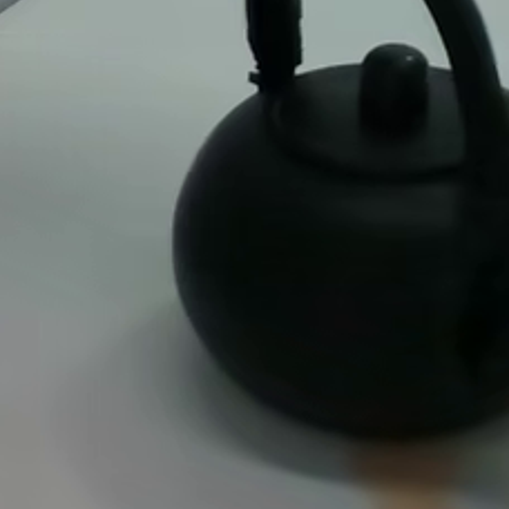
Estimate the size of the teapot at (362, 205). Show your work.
Real span ≈ 13.5 cm
Opposite edges: (248, 35), (500, 409)
Span in pixels = sqrt((500 - 248)^2 + (409 - 35)^2) = 451 px
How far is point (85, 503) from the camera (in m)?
0.388
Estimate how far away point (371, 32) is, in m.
0.689
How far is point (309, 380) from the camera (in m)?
0.380
